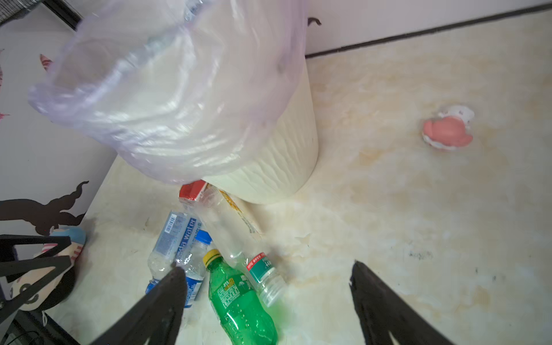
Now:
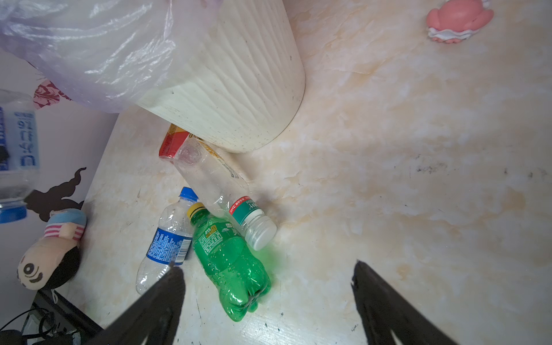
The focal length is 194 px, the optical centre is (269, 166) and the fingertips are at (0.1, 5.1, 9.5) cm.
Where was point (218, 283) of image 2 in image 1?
[233, 336]
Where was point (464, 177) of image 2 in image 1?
[445, 269]
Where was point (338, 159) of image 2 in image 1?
[344, 229]
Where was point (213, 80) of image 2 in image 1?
[254, 166]
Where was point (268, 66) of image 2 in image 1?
[296, 151]
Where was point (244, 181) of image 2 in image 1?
[258, 234]
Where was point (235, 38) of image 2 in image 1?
[278, 140]
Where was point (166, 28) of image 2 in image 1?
[236, 147]
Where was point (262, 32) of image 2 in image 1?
[297, 131]
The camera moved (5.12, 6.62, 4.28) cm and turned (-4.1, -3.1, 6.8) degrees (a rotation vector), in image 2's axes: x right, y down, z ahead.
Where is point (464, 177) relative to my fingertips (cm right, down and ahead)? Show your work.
Same point in image 1: (445, 269)
Lens distortion: small, but non-square pixels can throw off triangulation
Depth by eye ≈ 19.9 cm
Right of the camera = (x - centre x) * depth / focal length = (464 - 269) * 19.9 / 194 = 20.0 cm
Down from the camera = (y - centre y) * depth / focal length = (177 - 166) * 19.9 / 194 = 1.1 cm
Offset = (right, down, depth) - fingertips = (20.0, 1.1, 19.9) - (0.1, 5.1, 9.5) = (19.9, -4.0, 10.4) cm
Would the fingertips close on that exact spot? no
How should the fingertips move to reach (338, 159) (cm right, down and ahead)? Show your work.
Same point in image 1: (344, 229)
Lens distortion: small, but non-square pixels can throw off triangulation
Depth by eye ≈ 26.7 cm
Right of the camera = (x - centre x) * depth / focal length = (338 - 269) * 26.7 / 194 = 9.5 cm
Down from the camera = (y - centre y) * depth / focal length = (159 - 166) * 26.7 / 194 = -1.0 cm
Offset = (right, down, depth) - fingertips = (9.5, -1.0, 26.7) - (0.1, 5.1, 9.5) = (9.4, -6.1, 17.2) cm
Would the fingertips close on that exact spot? no
